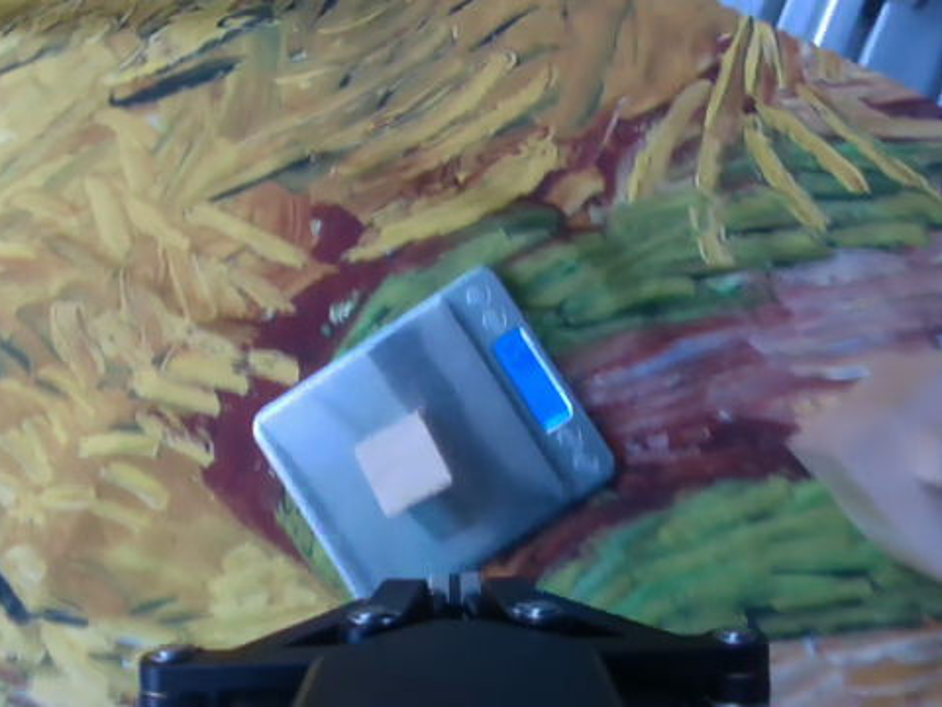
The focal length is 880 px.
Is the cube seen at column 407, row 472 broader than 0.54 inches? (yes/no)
Yes.
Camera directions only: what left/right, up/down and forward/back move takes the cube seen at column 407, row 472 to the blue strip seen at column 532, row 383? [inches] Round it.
2 inches right, 1 inch up, 1 inch forward.
